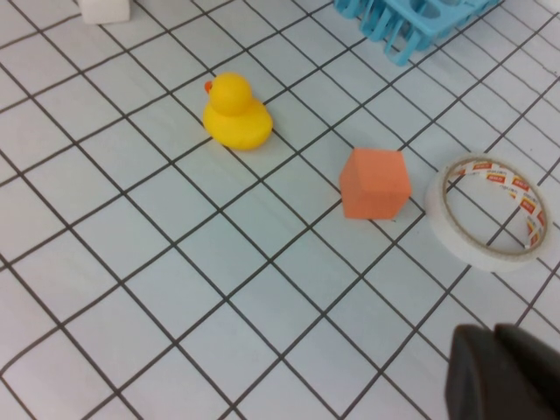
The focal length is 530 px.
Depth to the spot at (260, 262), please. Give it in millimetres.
347
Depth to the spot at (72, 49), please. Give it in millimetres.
398
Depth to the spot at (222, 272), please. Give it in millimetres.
337
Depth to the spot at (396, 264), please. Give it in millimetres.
370
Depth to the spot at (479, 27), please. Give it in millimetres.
534
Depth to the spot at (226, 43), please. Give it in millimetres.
440
